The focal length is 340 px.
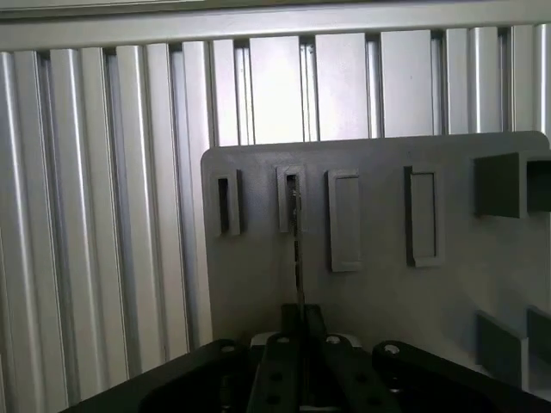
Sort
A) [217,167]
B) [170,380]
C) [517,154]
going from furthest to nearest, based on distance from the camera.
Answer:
1. [217,167]
2. [517,154]
3. [170,380]

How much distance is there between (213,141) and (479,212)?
16.4 cm

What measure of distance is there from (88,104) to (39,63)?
40 millimetres

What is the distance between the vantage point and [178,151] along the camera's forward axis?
208mm

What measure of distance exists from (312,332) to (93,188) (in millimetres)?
163

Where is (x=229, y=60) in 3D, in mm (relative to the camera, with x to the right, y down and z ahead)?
(-27, -91, 204)

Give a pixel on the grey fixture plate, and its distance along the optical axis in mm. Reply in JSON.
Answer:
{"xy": [378, 292], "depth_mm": 203}

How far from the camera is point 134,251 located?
0.208 meters

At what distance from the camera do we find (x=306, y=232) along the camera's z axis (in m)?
0.201

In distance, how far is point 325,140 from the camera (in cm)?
20.0

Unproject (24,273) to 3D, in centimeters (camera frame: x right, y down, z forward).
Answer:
(-15.6, 3.9, 20.9)

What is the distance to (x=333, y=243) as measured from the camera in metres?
0.193

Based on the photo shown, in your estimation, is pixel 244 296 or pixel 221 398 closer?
pixel 221 398

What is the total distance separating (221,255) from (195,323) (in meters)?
0.049

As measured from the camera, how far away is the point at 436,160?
0.199m

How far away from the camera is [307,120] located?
0.206m

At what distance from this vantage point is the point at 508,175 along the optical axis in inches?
6.71

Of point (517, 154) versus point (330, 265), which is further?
point (330, 265)
